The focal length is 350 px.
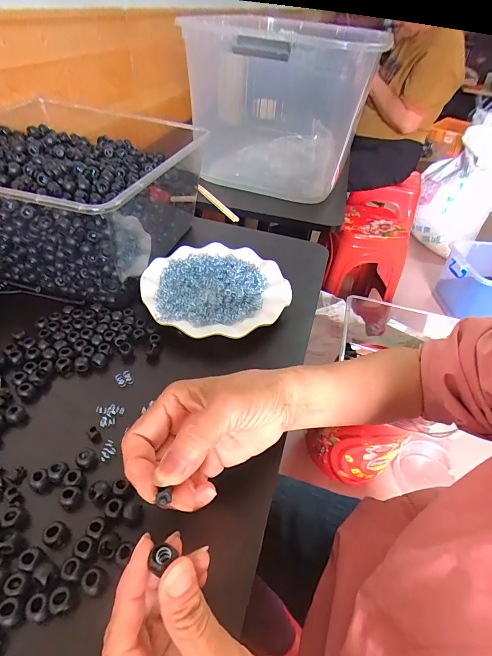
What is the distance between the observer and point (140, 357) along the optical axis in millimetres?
393

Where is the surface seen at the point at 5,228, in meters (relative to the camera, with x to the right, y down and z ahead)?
(-0.266, -0.110, 0.384)

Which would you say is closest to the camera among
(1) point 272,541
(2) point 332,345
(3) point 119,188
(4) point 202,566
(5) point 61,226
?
(4) point 202,566

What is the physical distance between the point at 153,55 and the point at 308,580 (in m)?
1.013

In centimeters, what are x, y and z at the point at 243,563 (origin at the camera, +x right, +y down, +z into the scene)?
(-0.3, 31.3, 46.2)

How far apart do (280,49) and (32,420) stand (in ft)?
2.019

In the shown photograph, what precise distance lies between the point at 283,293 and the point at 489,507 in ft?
0.957

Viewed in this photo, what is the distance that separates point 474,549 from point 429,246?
7.296 feet

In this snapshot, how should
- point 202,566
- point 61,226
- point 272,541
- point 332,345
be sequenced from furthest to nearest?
1. point 332,345
2. point 272,541
3. point 61,226
4. point 202,566

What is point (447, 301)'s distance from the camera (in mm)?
1668

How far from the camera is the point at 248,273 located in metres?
0.471

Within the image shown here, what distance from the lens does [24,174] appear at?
0.391 metres

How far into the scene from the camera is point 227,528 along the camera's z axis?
1.585 ft

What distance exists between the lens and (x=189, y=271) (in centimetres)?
47.4

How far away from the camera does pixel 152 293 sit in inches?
17.09

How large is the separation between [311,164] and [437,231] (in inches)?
64.72

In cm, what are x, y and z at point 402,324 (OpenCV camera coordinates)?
(45.1, -1.0, 100.1)

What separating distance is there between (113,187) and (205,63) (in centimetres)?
37.6

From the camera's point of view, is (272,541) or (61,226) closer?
(61,226)

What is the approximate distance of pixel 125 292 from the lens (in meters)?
0.437

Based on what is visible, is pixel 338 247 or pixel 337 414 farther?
pixel 338 247

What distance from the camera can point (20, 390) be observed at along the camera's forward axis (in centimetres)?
33.1

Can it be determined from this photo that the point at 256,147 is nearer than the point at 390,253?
Yes
